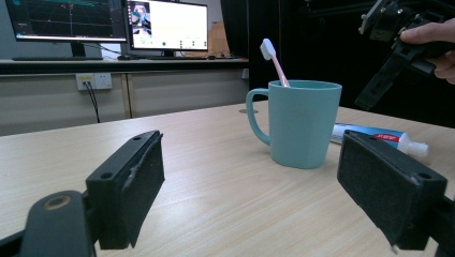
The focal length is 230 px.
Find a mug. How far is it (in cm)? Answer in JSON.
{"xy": [304, 104], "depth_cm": 25.6}
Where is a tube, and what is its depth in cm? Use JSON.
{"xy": [397, 138], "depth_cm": 30.6}
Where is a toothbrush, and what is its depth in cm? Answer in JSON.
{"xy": [267, 49], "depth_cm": 33.1}
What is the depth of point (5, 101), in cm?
106.9
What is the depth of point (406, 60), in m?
0.278
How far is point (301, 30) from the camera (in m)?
1.174
